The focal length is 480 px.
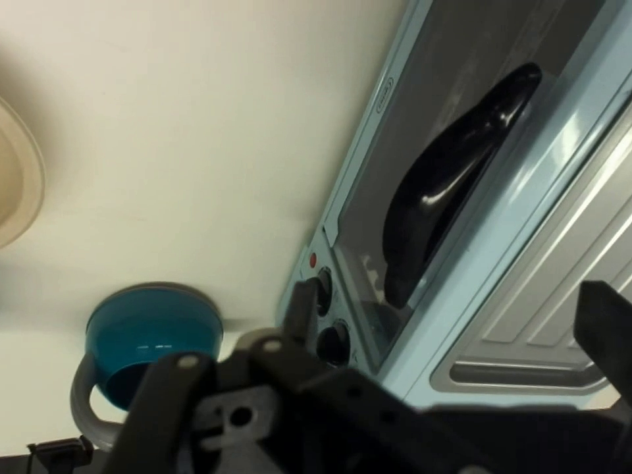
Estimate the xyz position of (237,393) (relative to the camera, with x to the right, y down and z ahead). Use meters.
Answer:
(-0.018, 0.036, 0.113)

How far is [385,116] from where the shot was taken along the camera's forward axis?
33.9 cm

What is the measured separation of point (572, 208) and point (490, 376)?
0.419ft

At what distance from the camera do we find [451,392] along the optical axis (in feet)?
0.967

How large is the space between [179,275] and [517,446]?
1.342 ft

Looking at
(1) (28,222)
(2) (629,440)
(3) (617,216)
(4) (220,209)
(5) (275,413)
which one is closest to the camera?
(2) (629,440)

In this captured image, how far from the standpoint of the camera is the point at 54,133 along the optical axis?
35.6 cm

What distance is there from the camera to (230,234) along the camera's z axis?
44.1cm

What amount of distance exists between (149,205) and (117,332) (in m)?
0.117

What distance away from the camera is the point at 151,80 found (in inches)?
13.58

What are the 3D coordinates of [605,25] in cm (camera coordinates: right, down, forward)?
(10.8, -7.9, 17.3)

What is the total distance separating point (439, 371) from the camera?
10.96 inches

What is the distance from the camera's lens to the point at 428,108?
0.350m

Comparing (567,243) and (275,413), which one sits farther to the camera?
(567,243)

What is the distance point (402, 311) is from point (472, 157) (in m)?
0.103

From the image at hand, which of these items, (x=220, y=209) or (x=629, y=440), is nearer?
(x=629, y=440)

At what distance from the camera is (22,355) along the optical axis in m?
0.481

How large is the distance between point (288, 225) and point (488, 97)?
26.7 centimetres

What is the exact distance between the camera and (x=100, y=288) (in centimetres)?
45.0

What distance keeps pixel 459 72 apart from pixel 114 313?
0.352 meters

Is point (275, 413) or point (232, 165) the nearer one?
point (275, 413)

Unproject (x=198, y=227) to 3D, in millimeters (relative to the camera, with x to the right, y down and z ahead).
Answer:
(-102, -8, 430)

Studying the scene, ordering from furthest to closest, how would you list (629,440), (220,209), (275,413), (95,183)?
(220,209), (95,183), (275,413), (629,440)
